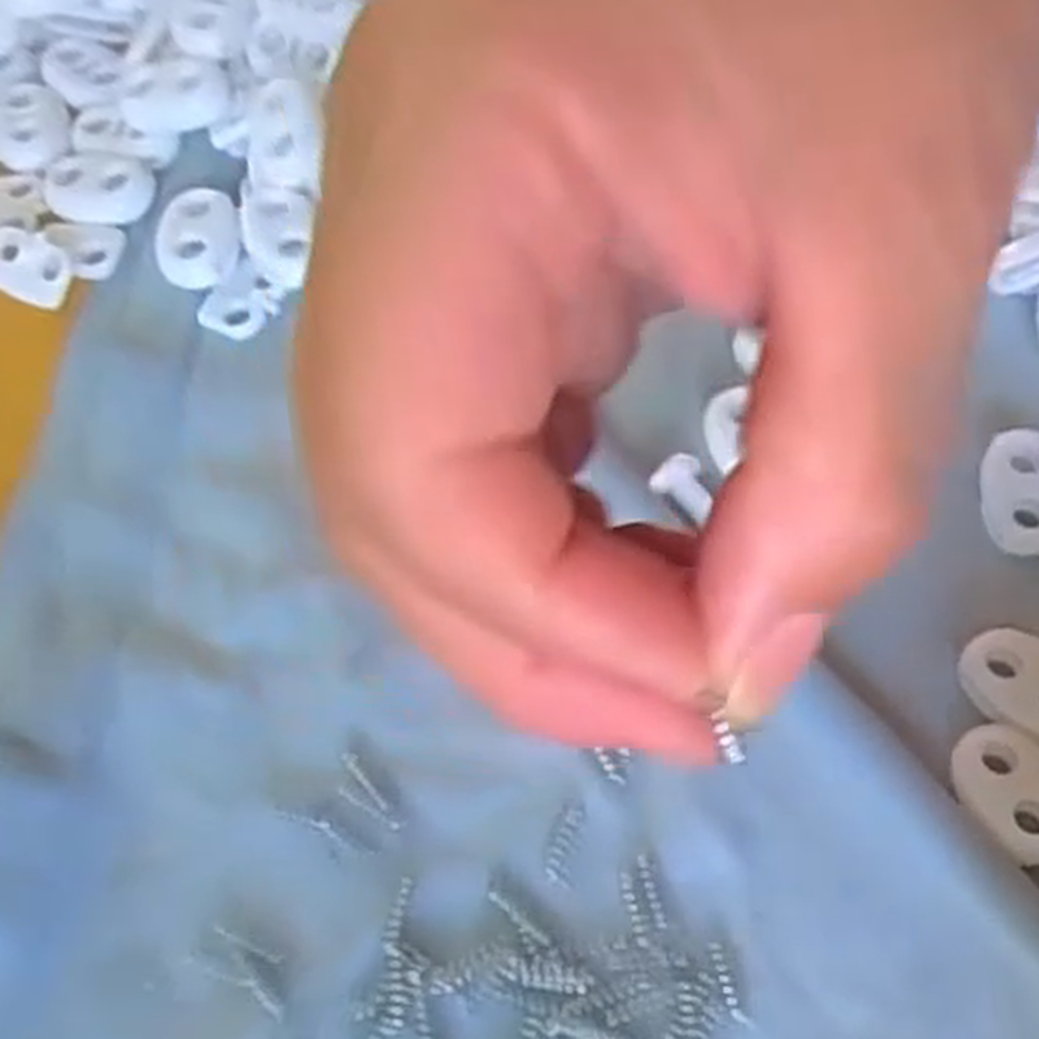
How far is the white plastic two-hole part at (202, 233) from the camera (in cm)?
24.5
